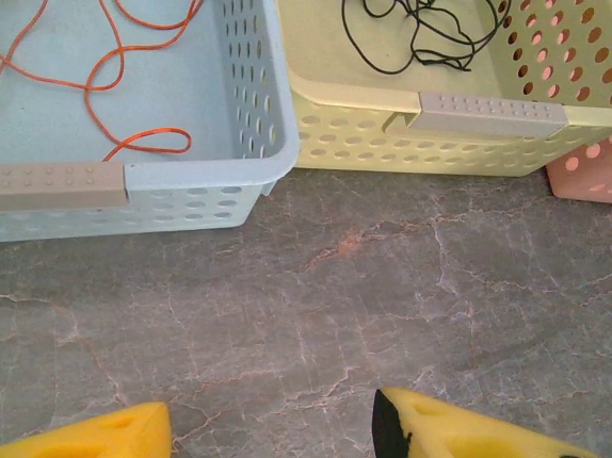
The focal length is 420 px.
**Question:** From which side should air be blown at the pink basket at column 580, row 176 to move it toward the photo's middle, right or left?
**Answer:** right

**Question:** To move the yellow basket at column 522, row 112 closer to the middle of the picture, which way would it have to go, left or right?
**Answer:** left

